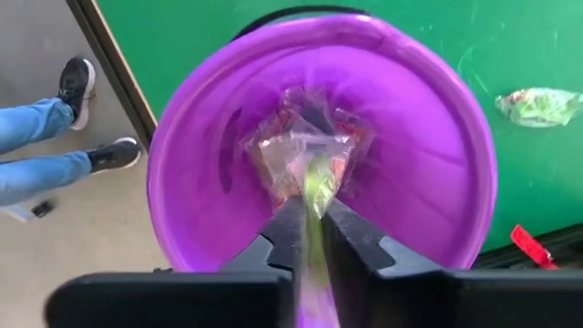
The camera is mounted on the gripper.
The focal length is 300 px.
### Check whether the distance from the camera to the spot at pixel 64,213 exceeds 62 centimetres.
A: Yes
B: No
A

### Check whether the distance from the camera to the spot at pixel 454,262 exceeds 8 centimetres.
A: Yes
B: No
A

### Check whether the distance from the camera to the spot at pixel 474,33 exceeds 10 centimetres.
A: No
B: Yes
B

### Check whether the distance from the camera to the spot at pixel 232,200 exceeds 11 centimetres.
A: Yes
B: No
A

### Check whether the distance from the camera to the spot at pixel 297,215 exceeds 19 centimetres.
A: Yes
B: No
B

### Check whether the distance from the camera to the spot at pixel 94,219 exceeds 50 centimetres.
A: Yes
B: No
A

